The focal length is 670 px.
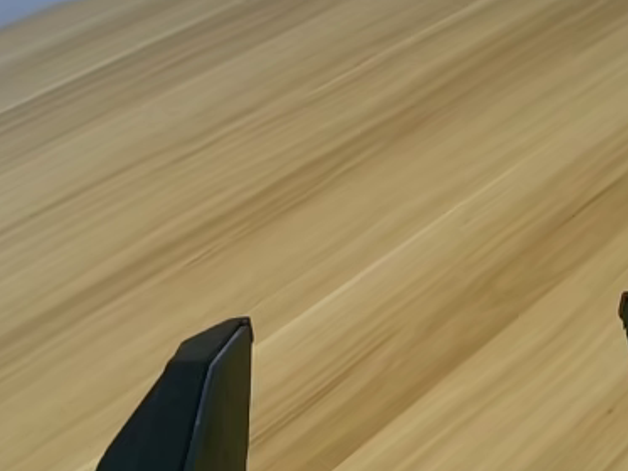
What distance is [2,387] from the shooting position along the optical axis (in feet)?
1.083

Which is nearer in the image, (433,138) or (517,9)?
(433,138)

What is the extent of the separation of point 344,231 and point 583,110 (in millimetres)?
191

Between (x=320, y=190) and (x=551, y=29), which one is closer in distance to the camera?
(x=320, y=190)

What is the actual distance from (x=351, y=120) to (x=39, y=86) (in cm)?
26.9

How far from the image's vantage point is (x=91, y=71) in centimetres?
57.1

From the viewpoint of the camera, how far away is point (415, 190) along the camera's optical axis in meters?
0.408

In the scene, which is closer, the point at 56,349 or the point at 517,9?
the point at 56,349

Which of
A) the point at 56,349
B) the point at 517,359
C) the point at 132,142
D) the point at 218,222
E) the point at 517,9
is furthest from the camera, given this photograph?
the point at 517,9

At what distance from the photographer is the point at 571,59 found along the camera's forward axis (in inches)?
19.55

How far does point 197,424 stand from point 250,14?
58.1 centimetres

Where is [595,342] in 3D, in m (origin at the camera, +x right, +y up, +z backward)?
(0.129, -0.049, -0.294)

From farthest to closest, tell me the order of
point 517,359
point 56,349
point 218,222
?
point 218,222 → point 56,349 → point 517,359

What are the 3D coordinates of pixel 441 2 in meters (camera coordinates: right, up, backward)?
(0.114, 0.204, -0.600)

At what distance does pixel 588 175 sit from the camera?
39.3 cm

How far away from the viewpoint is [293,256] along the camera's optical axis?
0.379m

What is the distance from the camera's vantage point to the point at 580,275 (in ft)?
1.084

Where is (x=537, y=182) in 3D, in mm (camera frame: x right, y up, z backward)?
(134, 32, -395)

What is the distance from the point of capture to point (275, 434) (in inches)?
11.30

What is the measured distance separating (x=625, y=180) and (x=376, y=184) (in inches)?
5.82

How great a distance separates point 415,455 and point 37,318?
0.705ft

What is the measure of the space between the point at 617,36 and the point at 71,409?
0.466m

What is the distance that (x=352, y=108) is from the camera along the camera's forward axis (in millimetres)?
484
